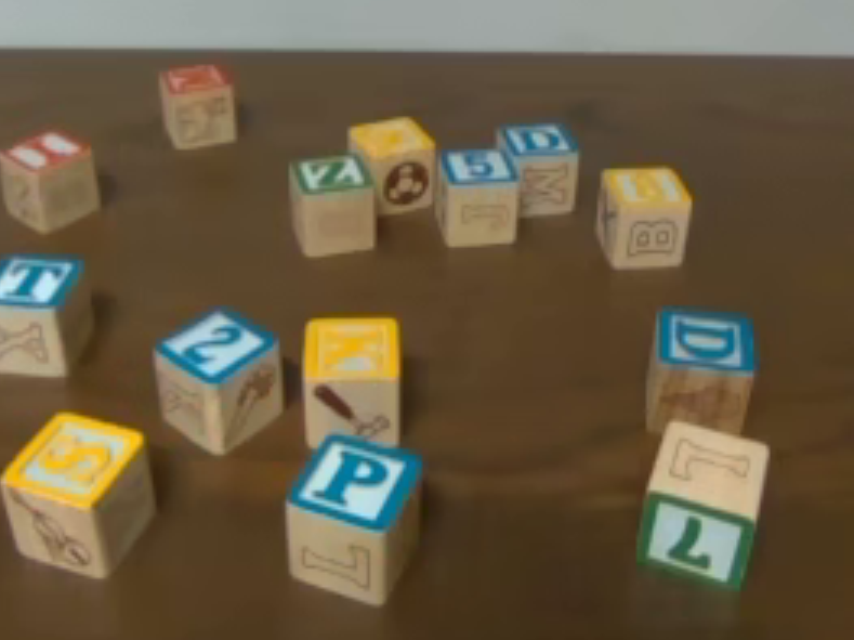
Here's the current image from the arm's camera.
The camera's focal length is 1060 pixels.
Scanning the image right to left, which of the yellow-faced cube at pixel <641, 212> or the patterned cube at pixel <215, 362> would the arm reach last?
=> the patterned cube
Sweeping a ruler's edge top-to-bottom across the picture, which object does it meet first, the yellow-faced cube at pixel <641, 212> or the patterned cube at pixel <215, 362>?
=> the yellow-faced cube
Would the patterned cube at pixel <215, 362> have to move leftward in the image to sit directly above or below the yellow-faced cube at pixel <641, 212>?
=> no
